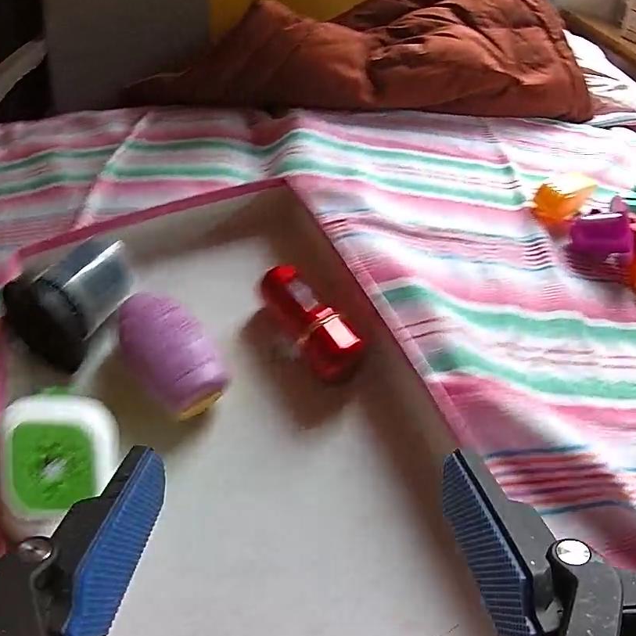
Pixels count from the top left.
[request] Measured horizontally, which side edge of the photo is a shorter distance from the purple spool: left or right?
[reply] left
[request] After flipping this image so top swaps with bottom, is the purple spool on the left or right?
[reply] left
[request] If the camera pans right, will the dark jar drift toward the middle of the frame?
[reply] no
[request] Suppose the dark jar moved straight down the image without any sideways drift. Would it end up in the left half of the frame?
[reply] yes
